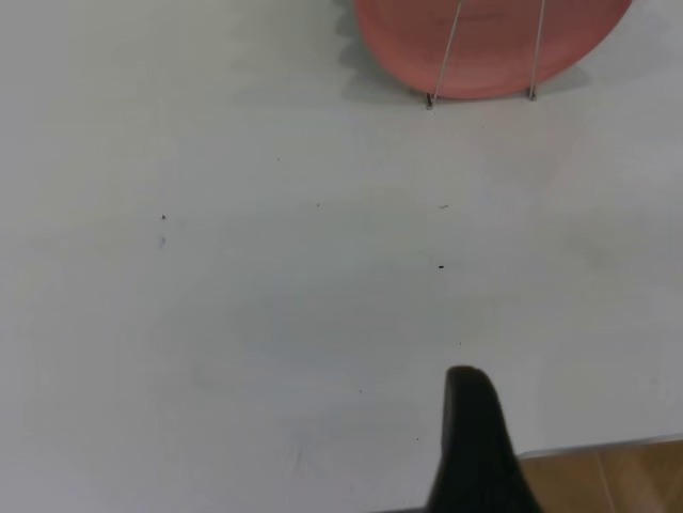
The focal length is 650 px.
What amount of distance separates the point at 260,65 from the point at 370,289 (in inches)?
9.28

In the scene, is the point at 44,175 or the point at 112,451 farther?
the point at 44,175

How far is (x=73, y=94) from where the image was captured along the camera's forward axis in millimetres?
565

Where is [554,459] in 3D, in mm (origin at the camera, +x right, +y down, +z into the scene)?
(128, 122, 412)

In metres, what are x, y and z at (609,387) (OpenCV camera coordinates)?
(0.170, 0.080, 0.431)

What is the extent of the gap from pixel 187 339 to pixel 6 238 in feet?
0.555

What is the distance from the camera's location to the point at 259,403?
17.14 inches

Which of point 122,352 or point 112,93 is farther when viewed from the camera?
point 112,93

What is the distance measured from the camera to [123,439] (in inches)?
16.86

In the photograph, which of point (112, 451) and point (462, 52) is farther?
point (462, 52)

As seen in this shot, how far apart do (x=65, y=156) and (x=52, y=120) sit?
0.139ft

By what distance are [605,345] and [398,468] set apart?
0.535ft

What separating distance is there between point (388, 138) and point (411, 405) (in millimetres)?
220

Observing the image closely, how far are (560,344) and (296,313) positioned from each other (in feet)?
0.600

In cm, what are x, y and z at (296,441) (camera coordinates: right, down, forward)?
(-3.4, 11.5, 42.2)

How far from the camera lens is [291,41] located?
58.5 cm

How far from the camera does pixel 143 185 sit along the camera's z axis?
0.520 meters

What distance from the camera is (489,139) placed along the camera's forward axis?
20.77 inches

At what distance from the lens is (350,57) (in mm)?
573

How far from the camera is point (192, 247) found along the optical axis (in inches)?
19.37

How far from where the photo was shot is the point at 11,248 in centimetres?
49.8
